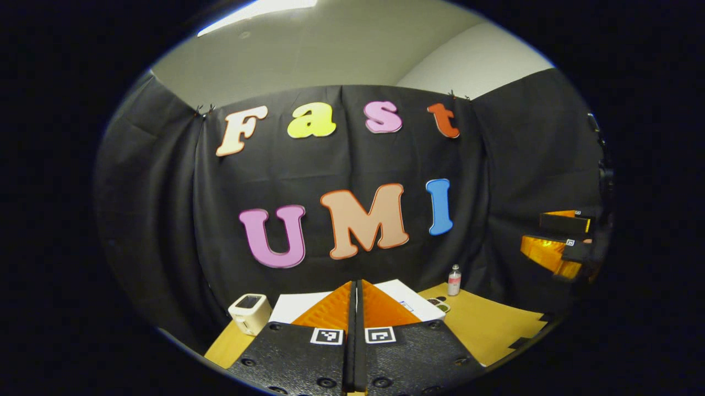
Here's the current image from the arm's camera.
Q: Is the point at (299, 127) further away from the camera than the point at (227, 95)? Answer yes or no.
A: no
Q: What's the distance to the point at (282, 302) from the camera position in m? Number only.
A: 0.388
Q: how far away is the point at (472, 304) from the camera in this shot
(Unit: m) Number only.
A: 0.475
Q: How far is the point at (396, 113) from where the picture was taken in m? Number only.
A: 0.794
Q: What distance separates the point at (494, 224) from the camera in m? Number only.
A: 0.739
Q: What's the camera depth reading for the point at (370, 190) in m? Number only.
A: 0.699
